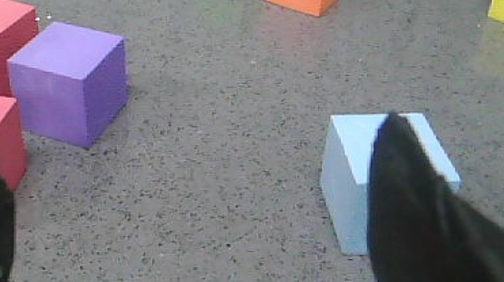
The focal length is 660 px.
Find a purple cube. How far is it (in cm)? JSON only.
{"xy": [67, 75], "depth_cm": 44.3}
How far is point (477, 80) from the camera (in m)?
0.55
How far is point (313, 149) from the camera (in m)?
0.47
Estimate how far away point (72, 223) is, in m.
0.41
